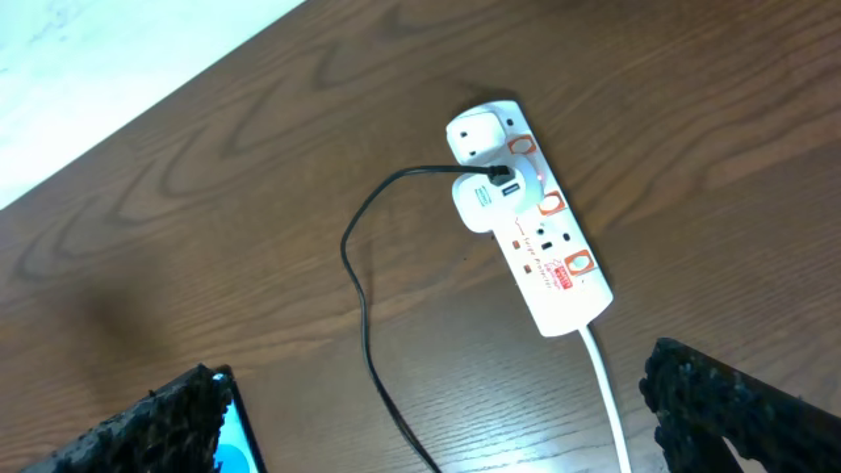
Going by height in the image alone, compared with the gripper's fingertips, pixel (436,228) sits higher.
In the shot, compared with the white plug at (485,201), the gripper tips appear lower.
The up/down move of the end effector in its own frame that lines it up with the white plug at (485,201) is 45 mm down.
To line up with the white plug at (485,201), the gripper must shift right.
